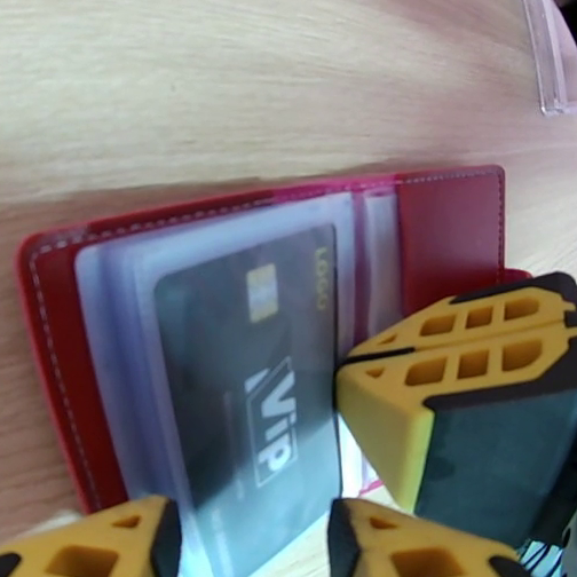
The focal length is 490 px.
Q1. robot gripper, reach the dark credit card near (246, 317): which vertical image direction?
A: up B: down
A1. A: up

Q2. Where the dark credit card is the reference, is the dark-red cover near (449, 211) right or left of it in the photo?
A: right B: left
A2. A: right

Q3. If the goal is to close the gap to the dark-red cover near (449, 211), should the gripper travel up or down in the image?
A: down B: up
A3. B: up

